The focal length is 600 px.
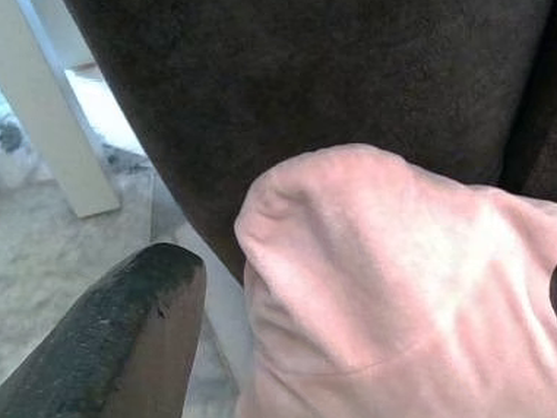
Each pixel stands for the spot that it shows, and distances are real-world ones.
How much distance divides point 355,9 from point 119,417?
0.221 meters

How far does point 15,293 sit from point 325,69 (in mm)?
500

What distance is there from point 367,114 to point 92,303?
23.8 centimetres

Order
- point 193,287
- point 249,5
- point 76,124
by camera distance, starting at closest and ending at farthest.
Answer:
1. point 193,287
2. point 249,5
3. point 76,124

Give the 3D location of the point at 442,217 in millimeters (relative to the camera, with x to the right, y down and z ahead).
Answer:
(77, 4, 274)

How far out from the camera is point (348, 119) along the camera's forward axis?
29.8cm

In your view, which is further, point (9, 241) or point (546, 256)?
point (9, 241)

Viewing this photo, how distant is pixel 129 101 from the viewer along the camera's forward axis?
301mm

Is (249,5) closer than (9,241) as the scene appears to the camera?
Yes

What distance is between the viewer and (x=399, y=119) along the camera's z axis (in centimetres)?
30.0

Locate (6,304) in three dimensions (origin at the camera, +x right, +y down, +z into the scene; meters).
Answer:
(-0.280, 0.100, 0.640)

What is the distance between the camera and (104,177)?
669 millimetres

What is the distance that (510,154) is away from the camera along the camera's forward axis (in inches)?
13.25

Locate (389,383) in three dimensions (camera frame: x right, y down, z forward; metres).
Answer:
(0.053, 0.083, 0.274)

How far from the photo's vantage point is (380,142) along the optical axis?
0.311 m

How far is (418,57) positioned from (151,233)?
46.6 cm

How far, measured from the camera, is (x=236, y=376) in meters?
0.563

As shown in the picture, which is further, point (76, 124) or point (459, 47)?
point (76, 124)

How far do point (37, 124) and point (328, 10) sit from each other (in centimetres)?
42.4

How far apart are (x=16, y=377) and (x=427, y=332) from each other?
223mm

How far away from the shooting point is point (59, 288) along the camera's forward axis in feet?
2.118

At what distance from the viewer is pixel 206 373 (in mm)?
571

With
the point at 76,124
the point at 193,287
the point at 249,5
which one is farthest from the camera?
the point at 76,124
